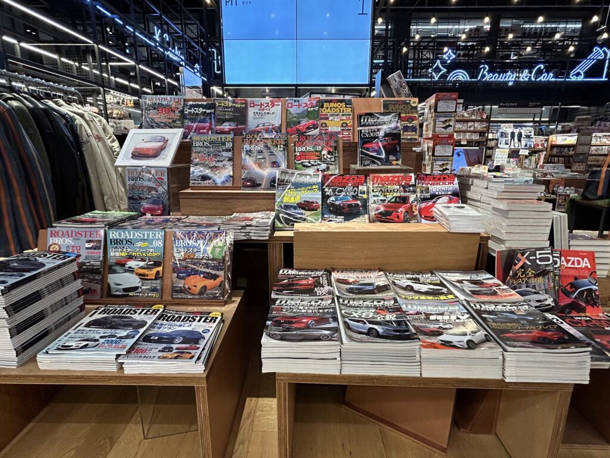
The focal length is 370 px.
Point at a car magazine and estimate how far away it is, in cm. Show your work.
Location: (522, 327)
Endpoints: (466, 308), (585, 348)
Size in the image = √((585 − 466)² + (348 − 308)²) = 126 px
Actual size ≈ 34.9 cm
Depth = focal length × actual size ÷ size in the image = 370 × 34.9 ÷ 126 = 102.5 cm
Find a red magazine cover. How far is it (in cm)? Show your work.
Location: (578, 283)
Endpoints: (575, 250), (581, 313)
Size in the image = √((581 − 575)² + (313 − 250)²) = 63 px
Actual size ≈ 23.3 cm
Depth = focal length × actual size ÷ size in the image = 370 × 23.3 ÷ 63 = 136.8 cm
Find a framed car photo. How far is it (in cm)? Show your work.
Location: (149, 148)
Endpoints: (117, 158), (181, 138)
Size in the image = √((181 − 117)² + (158 − 138)²) = 67 px
Actual size ≈ 30.8 cm
Depth = focal length × actual size ÷ size in the image = 370 × 30.8 ÷ 67 = 170.1 cm
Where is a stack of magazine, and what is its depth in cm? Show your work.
Location: (99, 338)
Endpoints: (40, 367), (161, 308)
Size in the image = √((161 − 40)² + (367 − 308)²) = 135 px
Actual size ≈ 39.9 cm
Depth = focal length × actual size ÷ size in the image = 370 × 39.9 ÷ 135 = 109.4 cm
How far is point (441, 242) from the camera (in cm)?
141.2
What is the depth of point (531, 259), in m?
1.384
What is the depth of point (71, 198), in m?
2.032
